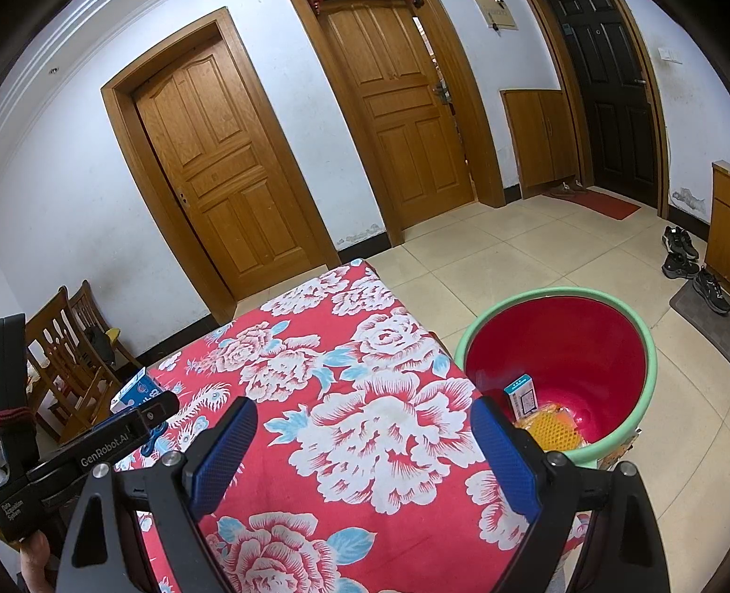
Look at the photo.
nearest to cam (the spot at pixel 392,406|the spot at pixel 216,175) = The spot at pixel 392,406
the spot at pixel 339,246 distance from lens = 6.1 feet
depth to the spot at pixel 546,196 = 6.2 feet
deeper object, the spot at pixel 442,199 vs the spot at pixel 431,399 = The spot at pixel 442,199
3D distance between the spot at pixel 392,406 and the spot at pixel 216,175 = 6.5 feet
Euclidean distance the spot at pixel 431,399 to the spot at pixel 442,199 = 7.0 feet
